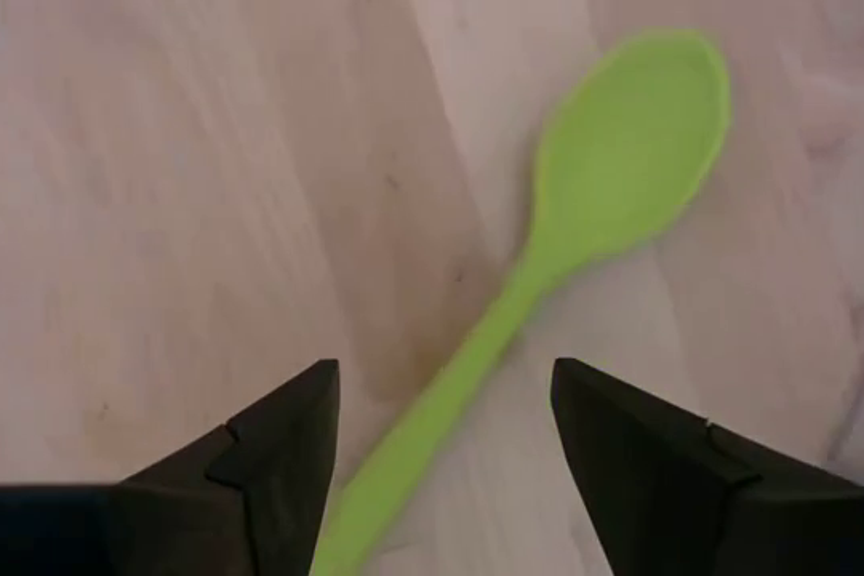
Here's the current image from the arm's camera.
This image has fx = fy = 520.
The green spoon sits 9 cm from the gripper's fingertips.
